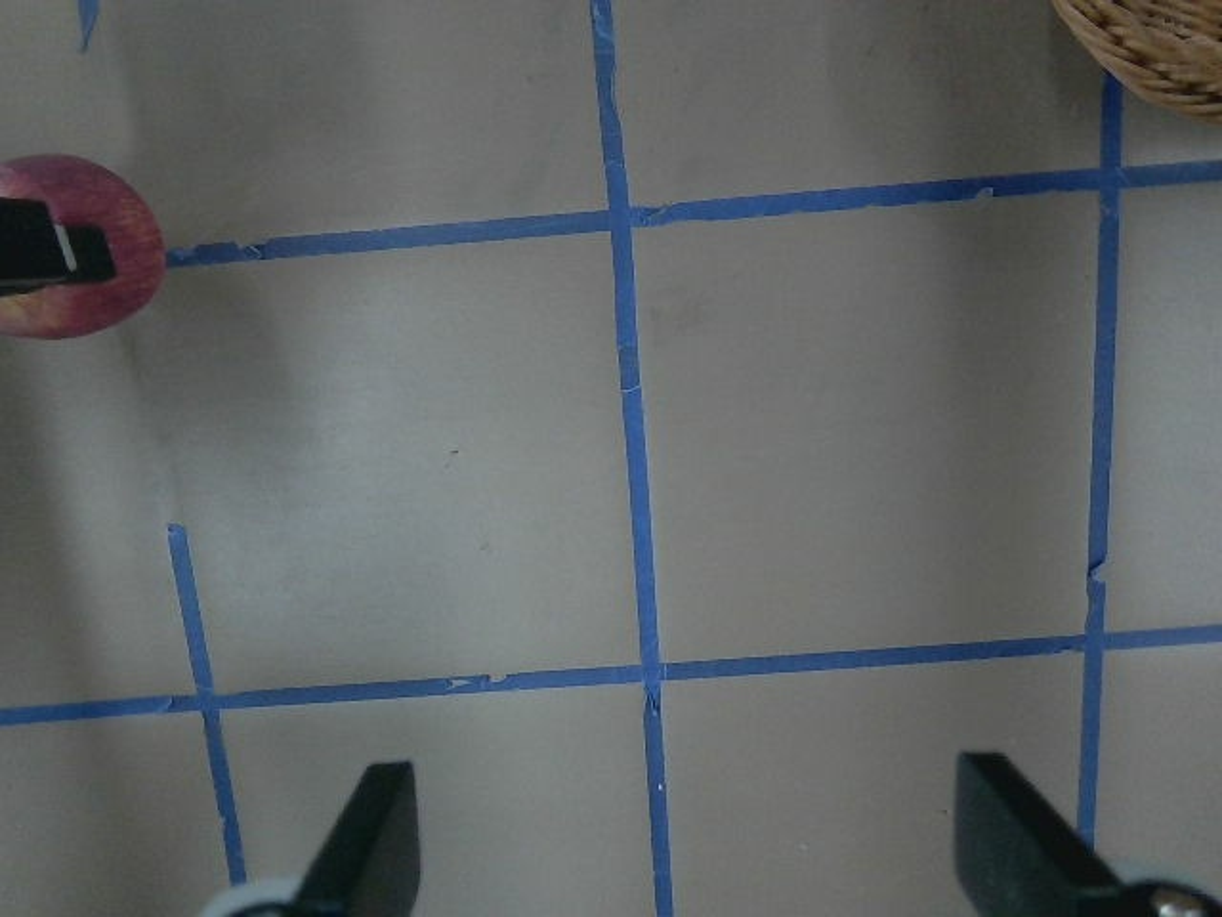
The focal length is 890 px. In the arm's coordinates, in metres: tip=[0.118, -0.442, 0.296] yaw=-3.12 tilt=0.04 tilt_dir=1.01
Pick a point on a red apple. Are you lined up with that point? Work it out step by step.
Red apple: at (83, 195)
Going straight down, the gripper lands at: (651, 487)
Gap right in the image ≈ -0.239 m
Gap up in the image ≈ 0.142 m
Image right, in the arm's axes = (cos(yaw), sin(yaw)) = (cos(-3.12), sin(-3.12)) = (-1.000, -0.022)
Image up, in the arm's axes = (-sin(yaw), cos(yaw)) = (0.022, -1.000)
Move = gap right · image right + gap up · image up = -0.239 · (-1.000, -0.022) + 0.142 · (0.022, -1.000) = (0.242, -0.137) m
Goal = tip + move = (0.118, -0.442) + (0.242, -0.137) = (0.360, -0.579) m
Length of the move = √(0.242² + (-0.137)²) = 0.278 m
Lined up (within 0.02 m)? 0.278 ≥ 0.02, so no
